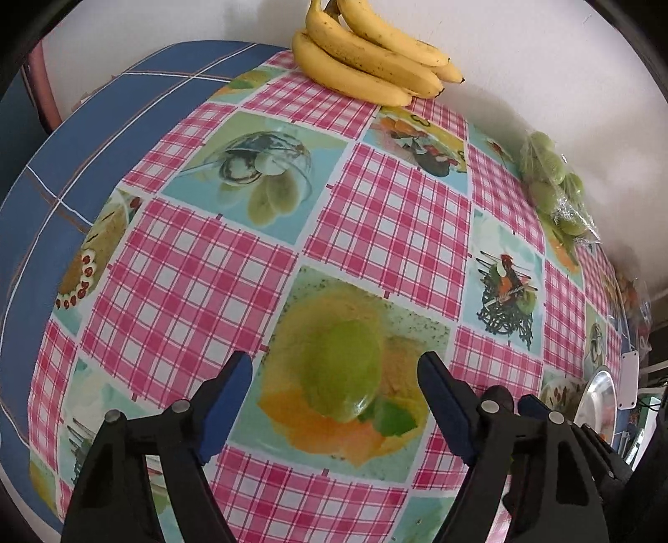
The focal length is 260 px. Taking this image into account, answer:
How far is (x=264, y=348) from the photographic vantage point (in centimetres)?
13.7

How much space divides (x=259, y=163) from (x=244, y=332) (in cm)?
12.6

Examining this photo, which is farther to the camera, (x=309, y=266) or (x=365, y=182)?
(x=365, y=182)

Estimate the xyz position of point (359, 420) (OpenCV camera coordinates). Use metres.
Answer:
(0.016, 0.078, 0.136)

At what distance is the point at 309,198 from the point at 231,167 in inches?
2.65

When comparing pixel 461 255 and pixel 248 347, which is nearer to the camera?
pixel 248 347

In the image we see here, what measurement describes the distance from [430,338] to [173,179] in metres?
0.221

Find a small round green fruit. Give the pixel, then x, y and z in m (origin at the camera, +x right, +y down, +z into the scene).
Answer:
(342,371), at (0.004, 0.039, 0.114)

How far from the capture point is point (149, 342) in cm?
12.2

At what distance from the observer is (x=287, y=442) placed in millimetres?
123

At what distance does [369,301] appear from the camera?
159 mm

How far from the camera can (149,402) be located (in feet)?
0.362

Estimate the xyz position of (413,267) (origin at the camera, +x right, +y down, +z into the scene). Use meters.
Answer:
(0.057, -0.014, 0.175)

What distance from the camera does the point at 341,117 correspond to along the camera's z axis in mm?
212

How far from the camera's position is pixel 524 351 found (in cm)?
17.7

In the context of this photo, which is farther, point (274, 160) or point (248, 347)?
point (274, 160)

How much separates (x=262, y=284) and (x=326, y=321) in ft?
0.144

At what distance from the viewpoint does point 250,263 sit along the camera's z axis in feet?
0.493
